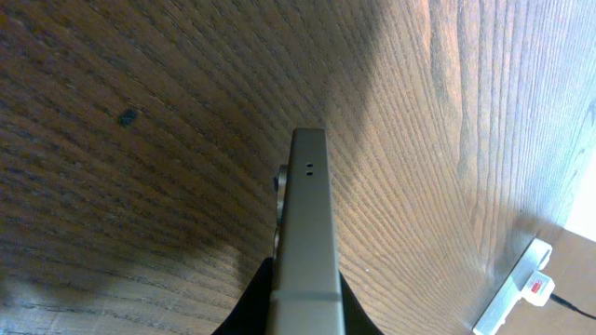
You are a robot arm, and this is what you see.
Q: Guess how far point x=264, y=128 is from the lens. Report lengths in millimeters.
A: 87 mm
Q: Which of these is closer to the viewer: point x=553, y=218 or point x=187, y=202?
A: point x=187, y=202
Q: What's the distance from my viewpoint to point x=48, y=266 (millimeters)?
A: 66 mm
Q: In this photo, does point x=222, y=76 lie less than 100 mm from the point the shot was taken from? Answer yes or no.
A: yes
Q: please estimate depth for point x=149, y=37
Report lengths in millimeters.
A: 61 mm
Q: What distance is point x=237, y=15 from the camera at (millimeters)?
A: 70 mm
